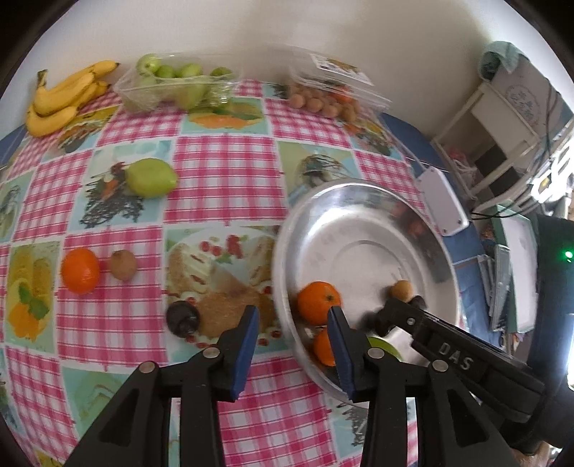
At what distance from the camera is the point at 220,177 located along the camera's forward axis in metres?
0.217

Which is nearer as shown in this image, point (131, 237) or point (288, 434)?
point (288, 434)

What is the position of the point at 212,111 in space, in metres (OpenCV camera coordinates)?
(-0.114, -0.206, 0.259)

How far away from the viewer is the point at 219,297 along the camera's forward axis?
6.85 inches

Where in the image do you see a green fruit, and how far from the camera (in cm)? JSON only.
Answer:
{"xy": [153, 178], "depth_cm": 16.2}

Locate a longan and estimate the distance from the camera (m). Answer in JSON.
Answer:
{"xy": [123, 265], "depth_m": 0.136}

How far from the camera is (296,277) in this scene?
19.7 cm

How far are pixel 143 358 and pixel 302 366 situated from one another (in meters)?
0.127

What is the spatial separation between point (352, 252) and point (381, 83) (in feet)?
1.415

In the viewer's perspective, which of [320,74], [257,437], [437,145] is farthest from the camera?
[437,145]

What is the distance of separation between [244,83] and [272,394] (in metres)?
0.464

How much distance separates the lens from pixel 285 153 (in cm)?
25.7

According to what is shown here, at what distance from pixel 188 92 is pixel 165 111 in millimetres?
50

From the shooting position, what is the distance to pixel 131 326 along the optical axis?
0.139 m

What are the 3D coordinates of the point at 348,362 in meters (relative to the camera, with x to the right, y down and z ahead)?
(0.022, 0.042, 0.075)

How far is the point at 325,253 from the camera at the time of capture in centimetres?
21.9

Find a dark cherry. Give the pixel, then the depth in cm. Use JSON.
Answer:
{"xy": [182, 318], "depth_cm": 14.0}

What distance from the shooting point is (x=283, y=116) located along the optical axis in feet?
0.958

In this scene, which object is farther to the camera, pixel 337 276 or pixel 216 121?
pixel 216 121

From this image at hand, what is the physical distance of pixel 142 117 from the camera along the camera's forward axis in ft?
0.710
